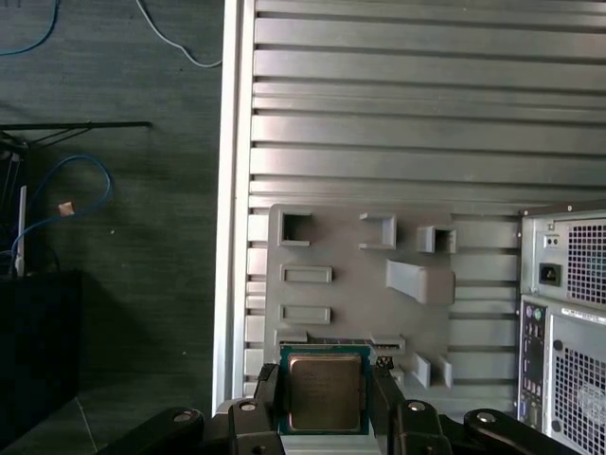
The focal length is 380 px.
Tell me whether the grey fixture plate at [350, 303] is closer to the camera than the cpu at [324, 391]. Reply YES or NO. NO
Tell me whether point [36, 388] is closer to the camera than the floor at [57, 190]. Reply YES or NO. YES
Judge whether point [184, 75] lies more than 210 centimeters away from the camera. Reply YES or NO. NO
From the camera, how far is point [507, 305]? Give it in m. 0.454
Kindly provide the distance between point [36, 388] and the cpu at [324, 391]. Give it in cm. 124.5
